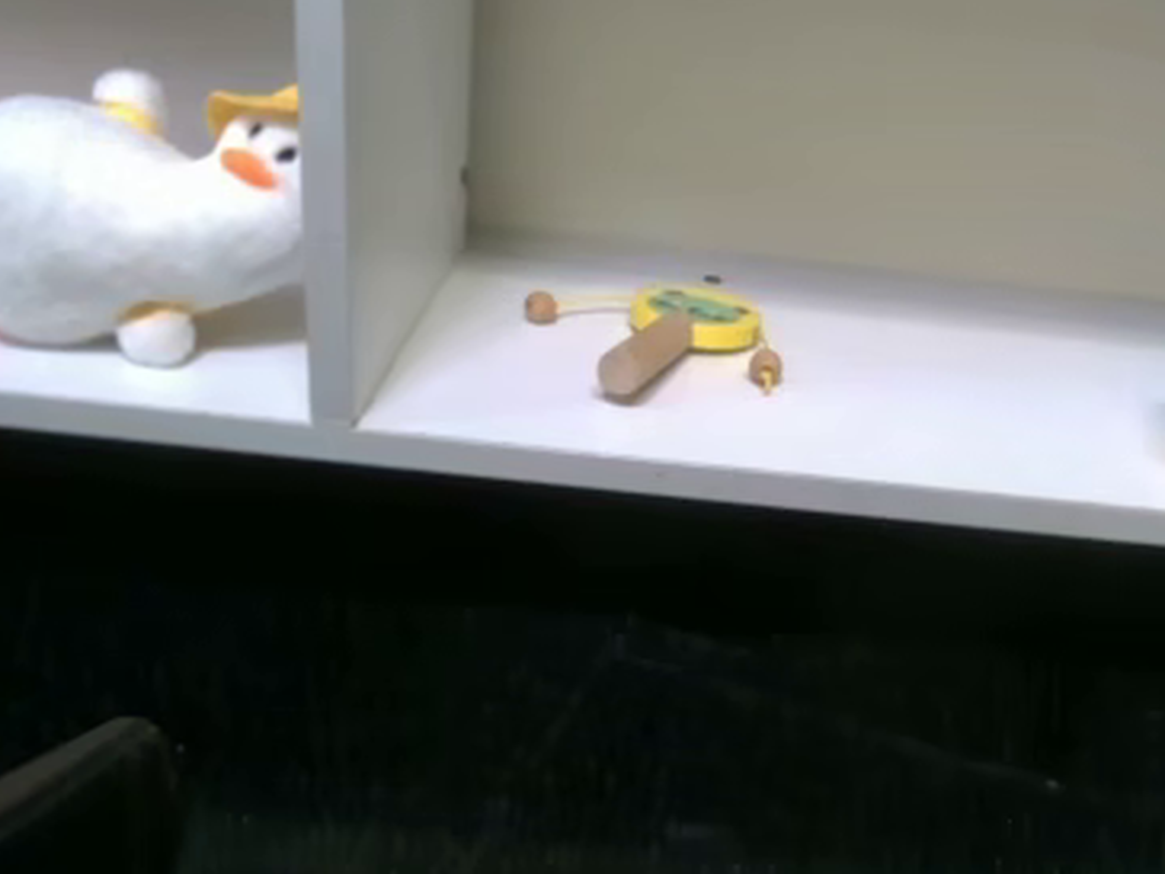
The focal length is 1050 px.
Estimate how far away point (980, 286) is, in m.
0.498
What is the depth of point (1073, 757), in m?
0.353
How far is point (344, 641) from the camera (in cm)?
36.6
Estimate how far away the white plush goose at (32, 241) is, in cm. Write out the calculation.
Real size ≈ 7.7 cm
Opposite edges: (22, 340), (47, 98)
Size in the image = √((47 - 22)² + (340 - 98)²) = 243 px
Depth = focal length · real size / size in the image = 1050 · 7.7 / 243 = 33.3 cm
